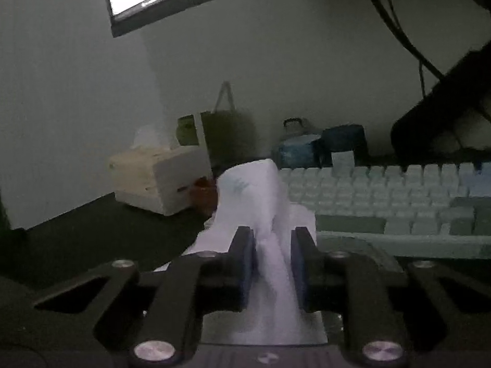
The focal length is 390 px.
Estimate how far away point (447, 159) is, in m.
0.481
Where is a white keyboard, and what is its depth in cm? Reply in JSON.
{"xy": [449, 209], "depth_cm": 30.2}
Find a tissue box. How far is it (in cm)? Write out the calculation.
Pixel: (151, 178)
Edges: (159, 148), (161, 214)
Span in the image = sqrt((161 - 159)**2 + (214 - 148)**2) = 66 px
Real span ~ 8.8 cm
Depth = focal length * real span / span in the image = 390 * 8.8 / 66 = 52.0 cm
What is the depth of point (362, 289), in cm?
7.6
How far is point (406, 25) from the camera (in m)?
0.519
